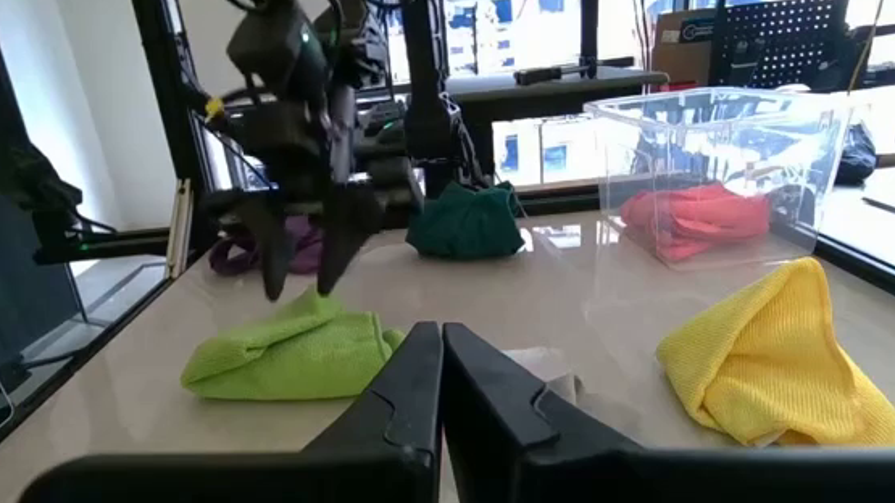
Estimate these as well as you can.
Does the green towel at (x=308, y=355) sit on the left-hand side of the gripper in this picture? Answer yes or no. yes
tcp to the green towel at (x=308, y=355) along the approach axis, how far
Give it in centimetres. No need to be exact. 24 cm forward.
